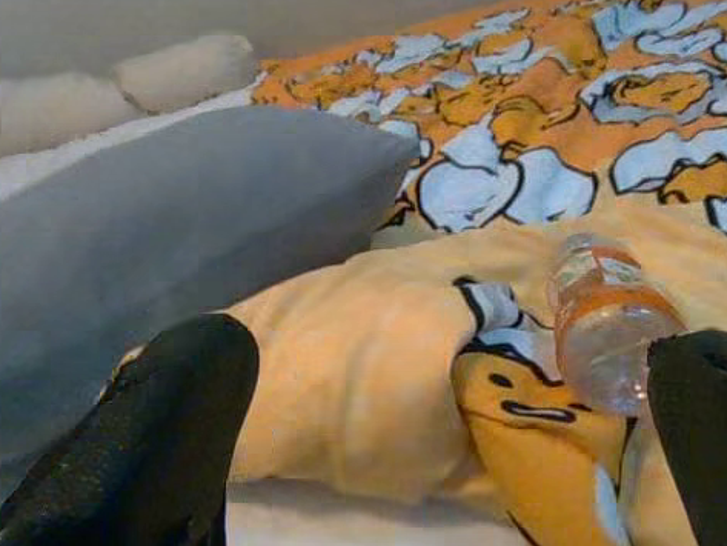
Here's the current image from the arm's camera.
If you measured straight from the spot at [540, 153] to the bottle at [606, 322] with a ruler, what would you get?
about 374 millimetres
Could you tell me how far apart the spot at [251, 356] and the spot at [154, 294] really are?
about 313 millimetres
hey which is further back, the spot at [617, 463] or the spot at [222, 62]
the spot at [222, 62]
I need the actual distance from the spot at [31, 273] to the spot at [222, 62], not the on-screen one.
about 959 millimetres
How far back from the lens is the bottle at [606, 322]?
about 259 millimetres
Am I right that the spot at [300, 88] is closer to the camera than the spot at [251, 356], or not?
no
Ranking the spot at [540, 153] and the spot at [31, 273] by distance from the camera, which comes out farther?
the spot at [540, 153]
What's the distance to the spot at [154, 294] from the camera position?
about 395 millimetres
